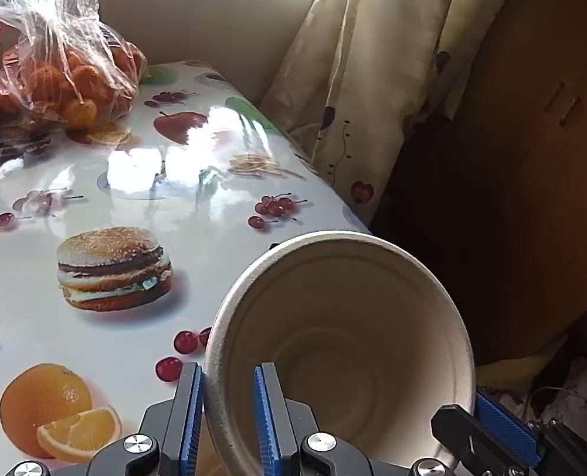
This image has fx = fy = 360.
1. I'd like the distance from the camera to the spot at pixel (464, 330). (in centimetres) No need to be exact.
16 centimeters
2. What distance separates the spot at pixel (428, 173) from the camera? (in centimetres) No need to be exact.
98 centimeters
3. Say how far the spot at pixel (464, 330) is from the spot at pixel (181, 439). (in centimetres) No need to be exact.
14 centimeters
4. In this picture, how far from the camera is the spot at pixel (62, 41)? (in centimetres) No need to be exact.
32 centimeters
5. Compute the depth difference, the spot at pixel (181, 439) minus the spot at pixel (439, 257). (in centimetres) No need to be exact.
-91 centimeters
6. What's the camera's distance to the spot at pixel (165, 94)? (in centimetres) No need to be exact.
49 centimeters
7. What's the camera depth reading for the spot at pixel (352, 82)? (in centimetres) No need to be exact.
56 centimeters
